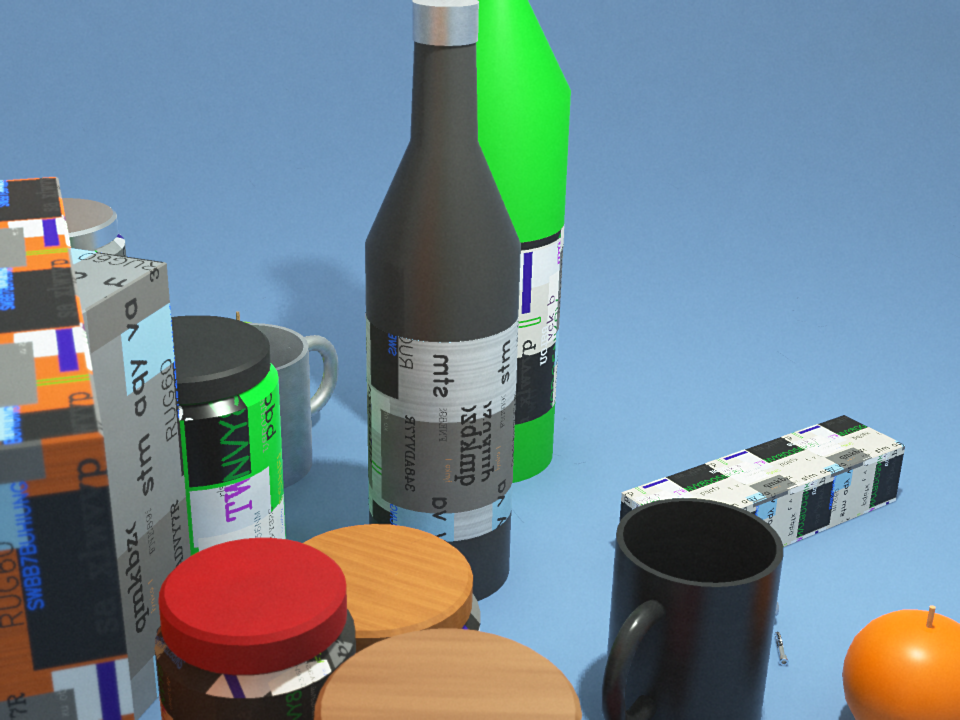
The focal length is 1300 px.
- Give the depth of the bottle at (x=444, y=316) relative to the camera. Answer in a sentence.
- The camera sees the bottle at (x=444, y=316) at a depth of 60.9 centimeters.
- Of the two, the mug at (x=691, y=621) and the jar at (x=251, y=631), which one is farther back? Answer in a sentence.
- Depth comparison of the mug at (x=691, y=621) and the jar at (x=251, y=631): the farther is the mug.
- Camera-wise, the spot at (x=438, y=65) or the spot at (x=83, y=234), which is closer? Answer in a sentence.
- Of the spot at (x=83, y=234) and the spot at (x=438, y=65), the one nearer the lens is the spot at (x=438, y=65).
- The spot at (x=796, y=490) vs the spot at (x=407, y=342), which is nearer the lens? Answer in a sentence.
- Of the spot at (x=796, y=490) and the spot at (x=407, y=342), nearest the camera position is the spot at (x=407, y=342).
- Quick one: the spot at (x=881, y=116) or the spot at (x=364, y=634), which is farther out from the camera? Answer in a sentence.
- Between the spot at (x=364, y=634) and the spot at (x=881, y=116), the object deeper in the scene is the spot at (x=881, y=116).
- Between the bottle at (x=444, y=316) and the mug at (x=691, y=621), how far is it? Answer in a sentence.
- The distance of the mug at (x=691, y=621) from the bottle at (x=444, y=316) is about 17.8 centimeters.
